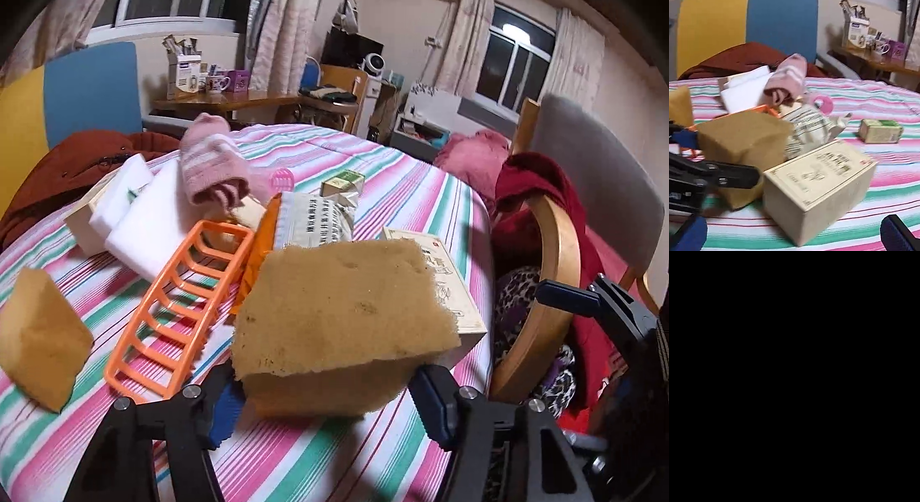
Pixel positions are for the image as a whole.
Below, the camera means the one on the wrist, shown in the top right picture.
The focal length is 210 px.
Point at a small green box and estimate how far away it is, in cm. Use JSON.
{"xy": [880, 131], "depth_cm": 30.9}
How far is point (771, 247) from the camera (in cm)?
16.5
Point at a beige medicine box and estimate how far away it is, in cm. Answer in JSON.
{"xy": [818, 184], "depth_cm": 16.1}
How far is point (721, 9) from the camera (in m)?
0.847
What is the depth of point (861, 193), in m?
0.201
